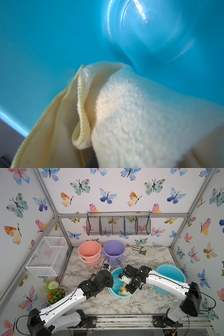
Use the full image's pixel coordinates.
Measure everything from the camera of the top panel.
[request] Next, the distance between the surface at (5,86) and the surface at (20,64).
[reply] 0.8 inches
[request] How far is the surface at (109,93) from me, looking through this camera?
[reply] 2.9 inches
[request] How much distance lies between the surface at (109,93) and the surface at (162,14), point to point?
[reply] 6.9 inches
[request] The surface at (162,14) and the surface at (20,64): which of them is farther from the lens?
[reply] The surface at (162,14)
